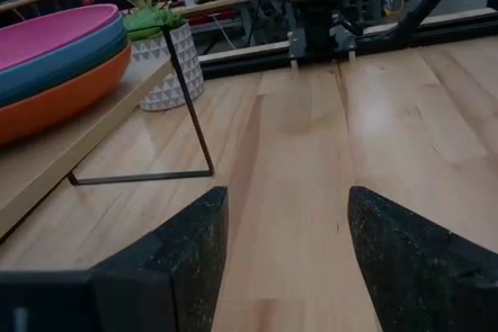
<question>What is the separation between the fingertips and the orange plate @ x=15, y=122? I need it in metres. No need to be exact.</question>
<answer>About 0.19 m</answer>
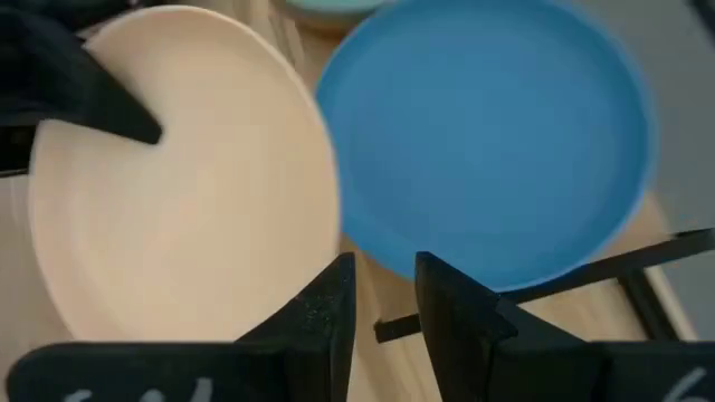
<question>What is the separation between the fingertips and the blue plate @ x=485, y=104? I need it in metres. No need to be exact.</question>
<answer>About 0.17 m</answer>
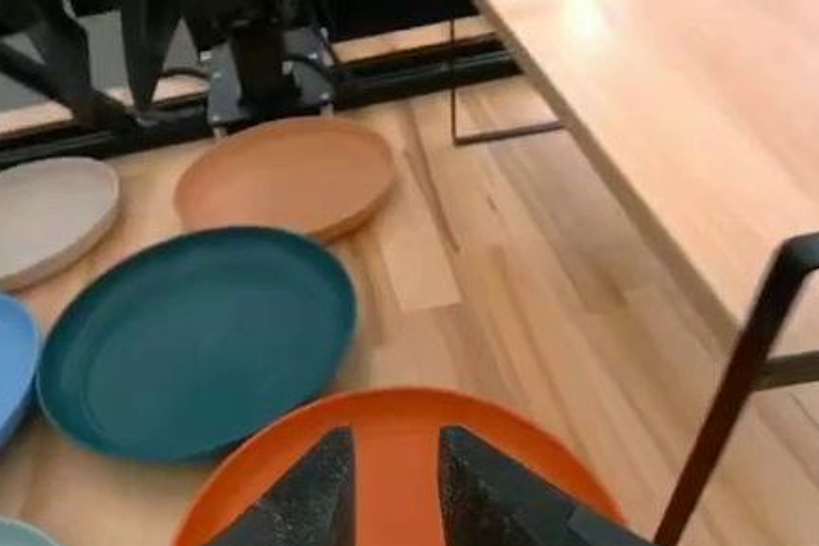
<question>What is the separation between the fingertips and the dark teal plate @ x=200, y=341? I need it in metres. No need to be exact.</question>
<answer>About 0.31 m</answer>
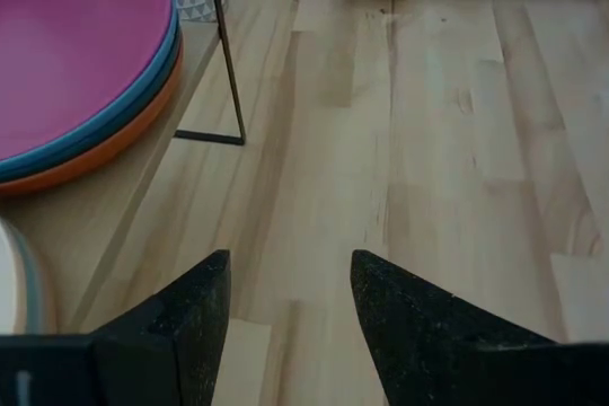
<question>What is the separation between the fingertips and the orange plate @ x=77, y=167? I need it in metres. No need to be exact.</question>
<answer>About 0.14 m</answer>
